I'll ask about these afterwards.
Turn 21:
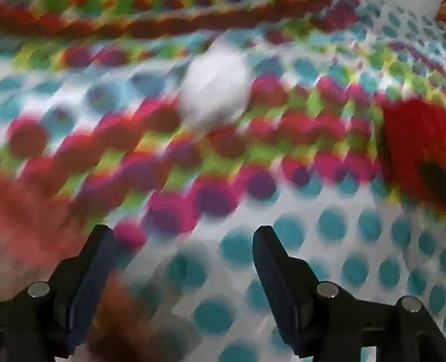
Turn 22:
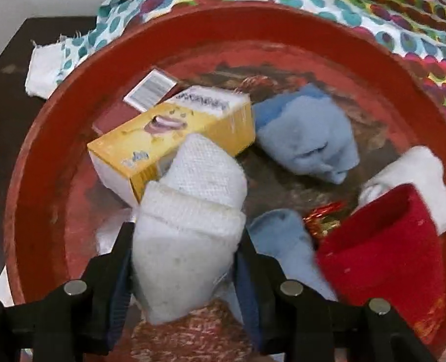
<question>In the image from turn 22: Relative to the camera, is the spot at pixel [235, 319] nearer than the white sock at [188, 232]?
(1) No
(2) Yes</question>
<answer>1</answer>
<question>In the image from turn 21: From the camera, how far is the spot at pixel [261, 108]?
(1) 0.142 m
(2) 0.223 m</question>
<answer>2</answer>
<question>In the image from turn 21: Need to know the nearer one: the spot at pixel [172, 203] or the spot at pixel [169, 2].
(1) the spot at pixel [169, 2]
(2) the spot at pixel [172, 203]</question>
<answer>2</answer>
